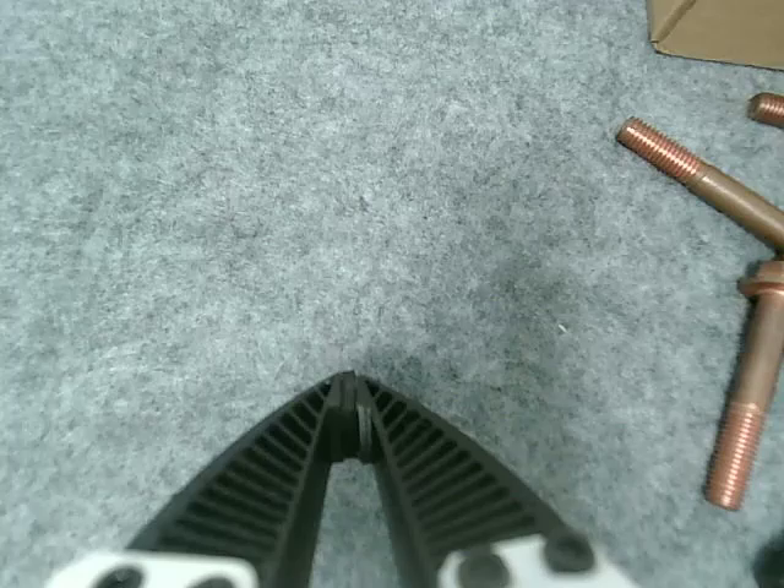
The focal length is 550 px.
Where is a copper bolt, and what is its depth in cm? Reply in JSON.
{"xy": [766, 107], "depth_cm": 18.8}
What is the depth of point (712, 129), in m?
0.191
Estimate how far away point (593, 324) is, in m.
0.166
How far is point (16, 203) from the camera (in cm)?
15.1
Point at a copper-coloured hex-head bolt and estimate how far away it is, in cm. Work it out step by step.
Pixel: (757, 370)
Endpoints: (729, 509), (771, 261)
Apparent span = sqrt((771 - 729)^2 + (509 - 261)^2) = 252 px
True span: about 7.6 cm
Distance = focal length * true span / apparent span = 550 * 7.6 / 252 = 16.6 cm
